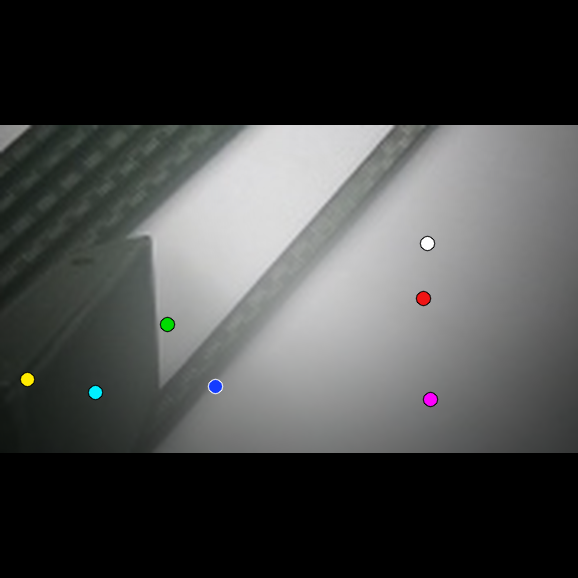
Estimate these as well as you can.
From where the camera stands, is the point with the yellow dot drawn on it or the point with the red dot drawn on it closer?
The point with the yellow dot drawn on it
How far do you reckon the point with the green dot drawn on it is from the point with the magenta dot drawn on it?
42 mm
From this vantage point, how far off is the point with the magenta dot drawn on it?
105 mm
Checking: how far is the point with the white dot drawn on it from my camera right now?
113 mm
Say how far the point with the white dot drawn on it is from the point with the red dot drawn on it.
9 mm
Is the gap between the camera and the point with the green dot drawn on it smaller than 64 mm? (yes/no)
No
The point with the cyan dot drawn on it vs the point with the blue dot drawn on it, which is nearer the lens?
The point with the cyan dot drawn on it
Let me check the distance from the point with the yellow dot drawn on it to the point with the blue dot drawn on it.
47 mm
